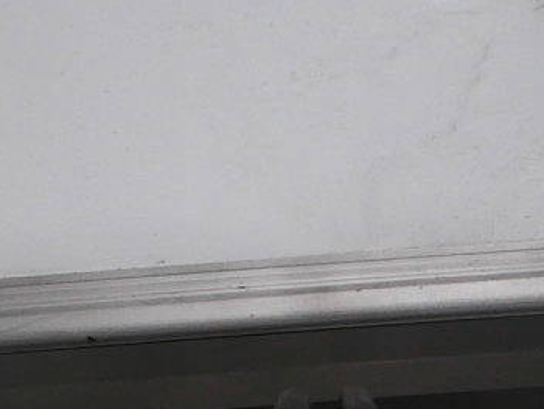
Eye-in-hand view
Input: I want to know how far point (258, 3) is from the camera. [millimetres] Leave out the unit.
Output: 225
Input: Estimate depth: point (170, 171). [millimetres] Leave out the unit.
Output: 221
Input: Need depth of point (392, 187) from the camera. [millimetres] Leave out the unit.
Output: 218
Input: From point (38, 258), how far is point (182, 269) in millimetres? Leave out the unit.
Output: 40
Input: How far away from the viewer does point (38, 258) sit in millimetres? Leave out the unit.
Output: 220
